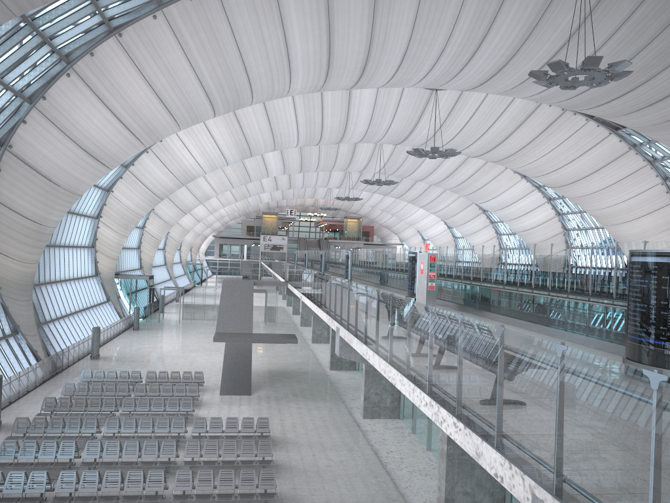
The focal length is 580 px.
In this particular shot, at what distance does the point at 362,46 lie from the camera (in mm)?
28139

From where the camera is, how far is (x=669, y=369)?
788cm

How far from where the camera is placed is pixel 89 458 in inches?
659

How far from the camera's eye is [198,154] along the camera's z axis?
148 feet

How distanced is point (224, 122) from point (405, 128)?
1488cm

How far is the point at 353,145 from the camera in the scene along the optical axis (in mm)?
62902

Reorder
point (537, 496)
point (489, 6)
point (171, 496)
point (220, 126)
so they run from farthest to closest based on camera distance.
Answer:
1. point (220, 126)
2. point (489, 6)
3. point (171, 496)
4. point (537, 496)

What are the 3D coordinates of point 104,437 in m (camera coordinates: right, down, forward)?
(-7.46, 6.00, 18.78)

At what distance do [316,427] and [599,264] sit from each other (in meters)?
12.6

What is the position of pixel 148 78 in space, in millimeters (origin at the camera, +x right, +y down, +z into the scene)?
(-8279, -7697, 25805)

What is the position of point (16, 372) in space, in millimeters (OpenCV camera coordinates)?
(-14662, 5549, 26672)

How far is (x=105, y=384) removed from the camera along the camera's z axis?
26012mm

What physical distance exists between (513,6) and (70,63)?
64.0 feet

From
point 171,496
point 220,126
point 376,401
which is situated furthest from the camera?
point 220,126

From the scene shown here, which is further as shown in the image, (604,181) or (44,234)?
(604,181)

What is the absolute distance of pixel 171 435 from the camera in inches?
808

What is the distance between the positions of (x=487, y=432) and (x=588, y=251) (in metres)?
10.7

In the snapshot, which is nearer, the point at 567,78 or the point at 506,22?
the point at 567,78

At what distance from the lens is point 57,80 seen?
23.9 m

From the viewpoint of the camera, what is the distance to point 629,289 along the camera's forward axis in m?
8.75

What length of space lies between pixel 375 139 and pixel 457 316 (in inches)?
1819

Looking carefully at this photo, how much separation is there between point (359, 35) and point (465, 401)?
80.6 feet

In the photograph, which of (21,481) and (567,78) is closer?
(21,481)
